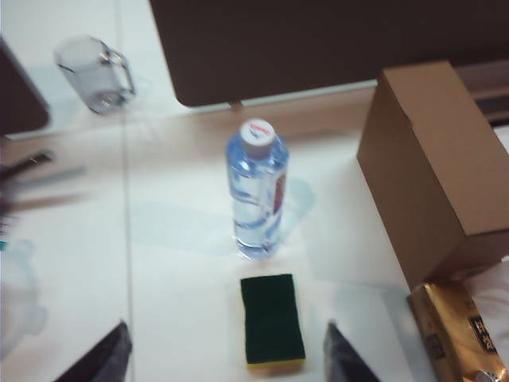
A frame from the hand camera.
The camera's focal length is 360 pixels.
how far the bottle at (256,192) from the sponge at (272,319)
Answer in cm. Around 17.9 cm
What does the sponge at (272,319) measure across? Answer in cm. Around 6.8 cm
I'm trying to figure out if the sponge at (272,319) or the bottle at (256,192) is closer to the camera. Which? The bottle
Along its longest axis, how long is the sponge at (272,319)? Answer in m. Around 0.104 m
